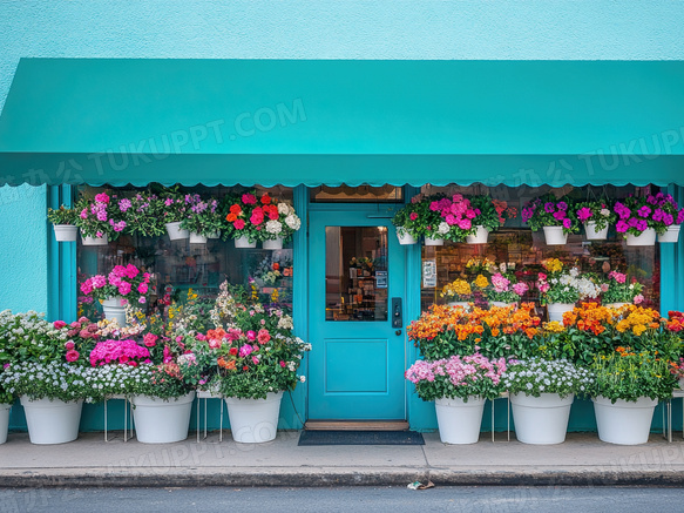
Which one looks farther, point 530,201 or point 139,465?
point 530,201

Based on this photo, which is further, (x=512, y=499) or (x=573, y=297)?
(x=573, y=297)

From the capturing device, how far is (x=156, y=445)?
6896 millimetres

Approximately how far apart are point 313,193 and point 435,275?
5.08 feet

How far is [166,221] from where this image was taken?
7306mm

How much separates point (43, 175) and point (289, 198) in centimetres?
234

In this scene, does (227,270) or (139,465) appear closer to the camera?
(139,465)

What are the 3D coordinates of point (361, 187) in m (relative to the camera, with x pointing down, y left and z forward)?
(-0.73, -0.21, 7.66)

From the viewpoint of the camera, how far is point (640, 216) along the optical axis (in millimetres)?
7099

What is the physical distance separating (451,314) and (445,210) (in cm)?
102

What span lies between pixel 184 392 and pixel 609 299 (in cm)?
430

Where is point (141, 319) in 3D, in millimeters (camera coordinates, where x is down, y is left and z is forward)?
(649, 2055, 7518)

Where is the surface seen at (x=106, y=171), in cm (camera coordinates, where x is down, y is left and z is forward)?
(-75, 210, 653)

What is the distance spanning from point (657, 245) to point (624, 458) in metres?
2.37

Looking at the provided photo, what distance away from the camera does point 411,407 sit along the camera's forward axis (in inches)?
293

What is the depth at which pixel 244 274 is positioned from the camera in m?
7.62

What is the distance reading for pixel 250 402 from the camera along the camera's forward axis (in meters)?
6.82

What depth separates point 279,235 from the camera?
7.27 m

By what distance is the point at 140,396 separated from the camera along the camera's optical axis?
686cm

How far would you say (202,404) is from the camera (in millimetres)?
7512

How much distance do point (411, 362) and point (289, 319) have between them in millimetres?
1366
